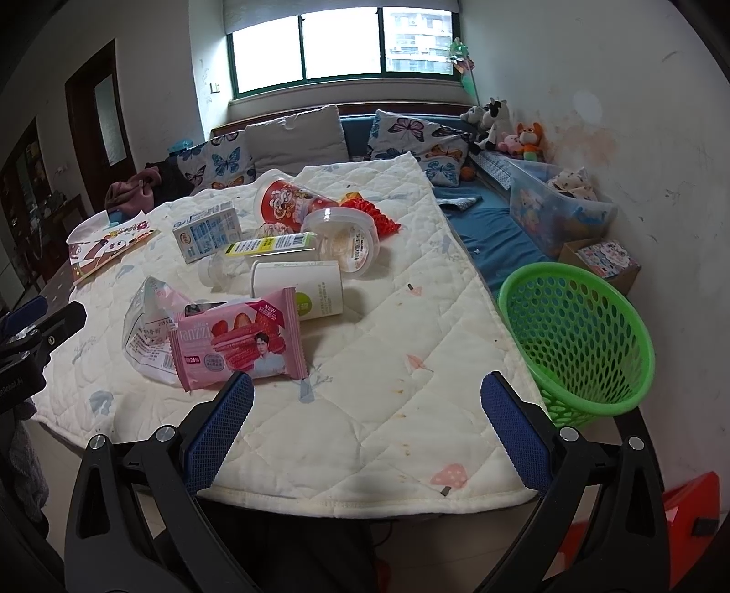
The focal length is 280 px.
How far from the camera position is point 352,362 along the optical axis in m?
0.242

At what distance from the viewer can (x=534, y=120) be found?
3.580 ft

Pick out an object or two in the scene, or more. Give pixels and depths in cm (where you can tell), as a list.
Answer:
- cardboard box (602, 260): 69.3 cm
- clear storage box (556, 205)
- green basket (577, 332): 40.8 cm
- pink packet (240, 344): 21.4 cm
- clear lidded tub (342, 237)

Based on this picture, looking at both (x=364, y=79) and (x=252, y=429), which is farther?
(x=364, y=79)

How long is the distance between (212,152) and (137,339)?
1709mm

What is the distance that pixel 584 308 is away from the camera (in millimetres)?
384

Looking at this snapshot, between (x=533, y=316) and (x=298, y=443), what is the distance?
1.420ft

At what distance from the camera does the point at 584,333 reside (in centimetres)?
39.4

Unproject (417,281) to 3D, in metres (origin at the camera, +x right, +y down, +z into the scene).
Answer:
(0.058, -0.015, 0.319)

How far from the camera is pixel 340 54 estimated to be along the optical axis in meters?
1.771

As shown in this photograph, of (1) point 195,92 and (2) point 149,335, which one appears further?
(1) point 195,92

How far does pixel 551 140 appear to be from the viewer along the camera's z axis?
1.002 meters

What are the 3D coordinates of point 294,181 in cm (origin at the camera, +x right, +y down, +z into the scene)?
(-17.5, -26.8, 61.9)

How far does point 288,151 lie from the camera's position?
146.9cm

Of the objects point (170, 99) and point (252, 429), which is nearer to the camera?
point (252, 429)

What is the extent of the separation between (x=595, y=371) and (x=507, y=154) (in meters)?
1.307

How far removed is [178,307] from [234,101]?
2.539 metres

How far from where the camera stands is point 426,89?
1855 millimetres
